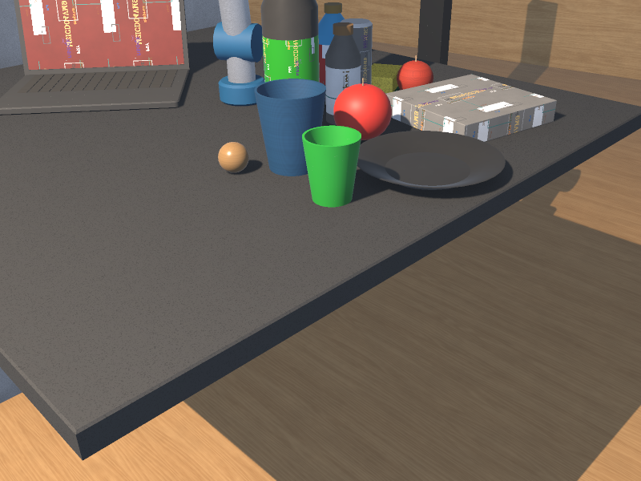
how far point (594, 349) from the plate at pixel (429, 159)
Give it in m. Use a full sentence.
Going straight from point (594, 349) to the plate at pixel (429, 159) covers 1.106 m.
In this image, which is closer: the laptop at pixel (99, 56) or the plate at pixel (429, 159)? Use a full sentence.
Between the laptop at pixel (99, 56) and the plate at pixel (429, 159), the lens is nearest to the plate.
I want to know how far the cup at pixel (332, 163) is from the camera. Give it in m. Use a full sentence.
From the look of it, the cup at pixel (332, 163) is 0.749 m from the camera.
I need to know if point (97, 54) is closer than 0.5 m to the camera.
No.
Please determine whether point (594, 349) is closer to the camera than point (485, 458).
No.
